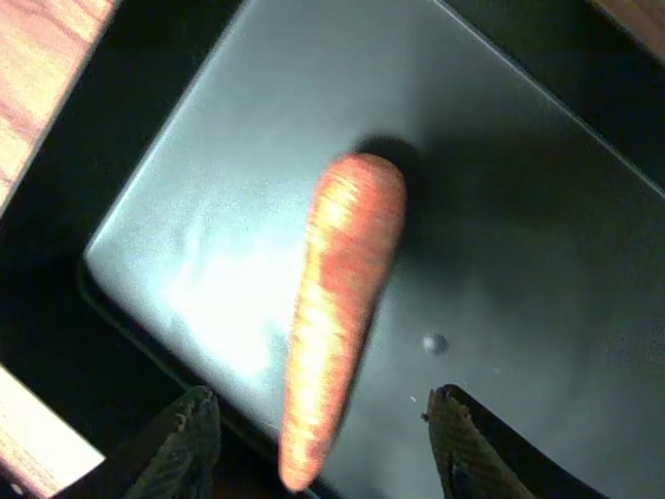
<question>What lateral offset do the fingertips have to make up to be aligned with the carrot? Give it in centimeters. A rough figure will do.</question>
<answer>Just about 1 centimetre right.</answer>
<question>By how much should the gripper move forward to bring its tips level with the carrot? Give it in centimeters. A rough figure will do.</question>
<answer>Around 5 centimetres forward.</answer>
